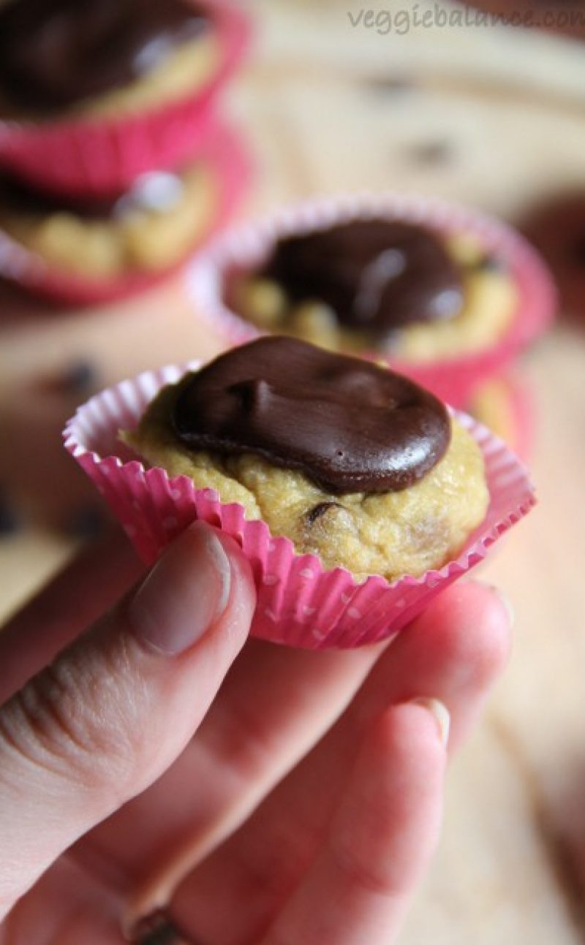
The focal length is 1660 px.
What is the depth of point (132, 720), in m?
0.177
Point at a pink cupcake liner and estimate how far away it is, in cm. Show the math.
Position in the image: (275, 558)
Edge pixels: (67, 449), (456, 577)
Span in the image = sqrt((456 - 67)^2 + (577 - 449)^2) = 410 px
True span ≈ 4.8 cm
Distance = focal length * true span / span in the image = 1660 * 4.8 / 410 = 19.4 cm
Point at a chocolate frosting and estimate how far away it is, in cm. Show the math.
Position in the image: (314, 416)
Edge pixels: (180, 389), (448, 442)
Span in the image = sqrt((448 - 180)^2 + (442 - 389)^2) = 273 px
True span ≈ 3.1 cm
Distance = focal length * true span / span in the image = 1660 * 3.1 / 273 = 18.8 cm
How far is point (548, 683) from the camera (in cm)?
25.0
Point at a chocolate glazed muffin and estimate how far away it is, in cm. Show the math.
Position in the image: (324, 454)
Edge pixels: (160, 394), (483, 513)
Span in the image = sqrt((483 - 160)^2 + (513 - 394)^2) = 344 px
True span ≈ 4.0 cm
Distance = focal length * true span / span in the image = 1660 * 4.0 / 344 = 19.3 cm
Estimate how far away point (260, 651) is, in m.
0.227
